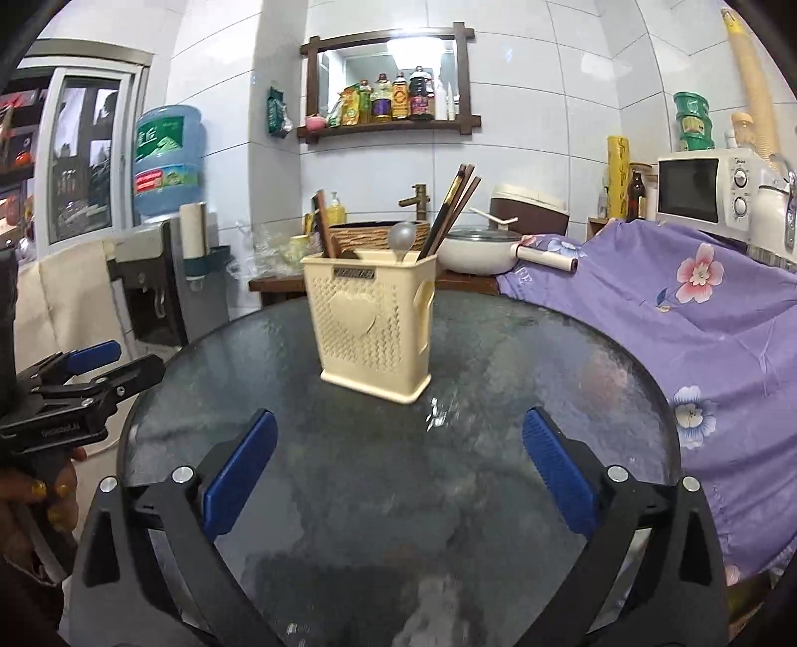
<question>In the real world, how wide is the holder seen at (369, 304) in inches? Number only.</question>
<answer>5.4</answer>
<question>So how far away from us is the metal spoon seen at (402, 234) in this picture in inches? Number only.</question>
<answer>13.6</answer>
